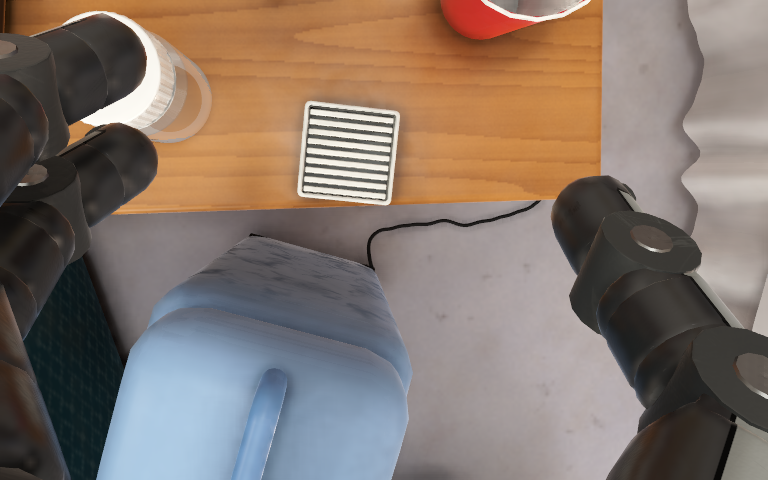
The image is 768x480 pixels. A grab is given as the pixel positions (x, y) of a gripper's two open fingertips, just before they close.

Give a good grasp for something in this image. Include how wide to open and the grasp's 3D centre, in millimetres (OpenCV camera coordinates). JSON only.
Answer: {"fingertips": [[286, 147], [409, 160]], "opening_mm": 88, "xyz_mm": [-26, -61, 423]}

